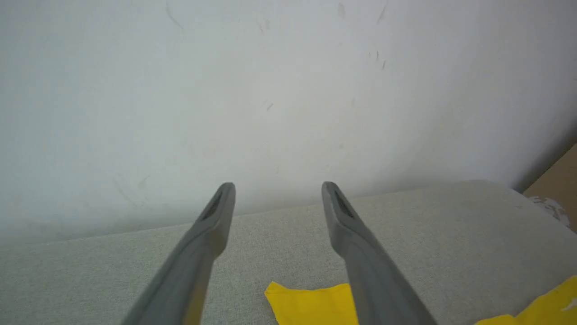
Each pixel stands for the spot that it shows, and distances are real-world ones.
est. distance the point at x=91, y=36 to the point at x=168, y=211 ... 30.2 cm
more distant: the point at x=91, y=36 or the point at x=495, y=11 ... The point at x=495, y=11
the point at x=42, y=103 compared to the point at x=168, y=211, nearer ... The point at x=42, y=103
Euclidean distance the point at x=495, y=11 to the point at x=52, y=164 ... 77.1 cm
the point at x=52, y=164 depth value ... 31.6 cm
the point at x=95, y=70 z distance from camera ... 25.9 cm
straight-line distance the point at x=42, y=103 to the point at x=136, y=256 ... 22.9 cm
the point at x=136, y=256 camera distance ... 25.4 cm
